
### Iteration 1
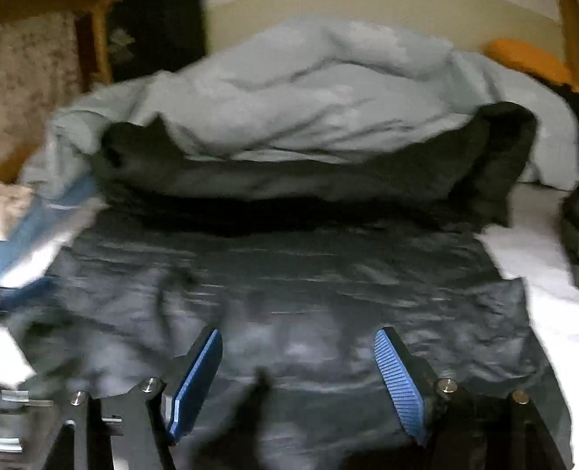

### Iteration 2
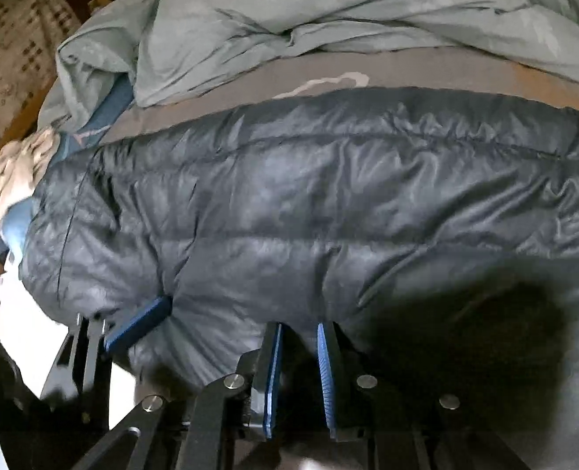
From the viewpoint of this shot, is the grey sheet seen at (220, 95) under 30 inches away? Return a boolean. True
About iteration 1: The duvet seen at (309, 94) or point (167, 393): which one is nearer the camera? point (167, 393)
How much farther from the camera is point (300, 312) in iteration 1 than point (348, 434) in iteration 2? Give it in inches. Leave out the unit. 5.0
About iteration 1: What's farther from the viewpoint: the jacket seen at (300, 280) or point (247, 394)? jacket seen at (300, 280)
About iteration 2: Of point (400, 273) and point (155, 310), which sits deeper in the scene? point (155, 310)
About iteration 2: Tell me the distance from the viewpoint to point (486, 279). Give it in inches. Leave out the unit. 3.7
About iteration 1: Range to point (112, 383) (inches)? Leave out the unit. 5.5
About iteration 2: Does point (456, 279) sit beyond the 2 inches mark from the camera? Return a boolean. True
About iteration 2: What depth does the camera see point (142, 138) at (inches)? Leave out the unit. 7.2
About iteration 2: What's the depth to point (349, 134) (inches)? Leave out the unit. 4.7
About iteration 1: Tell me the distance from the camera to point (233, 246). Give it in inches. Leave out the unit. 10.7
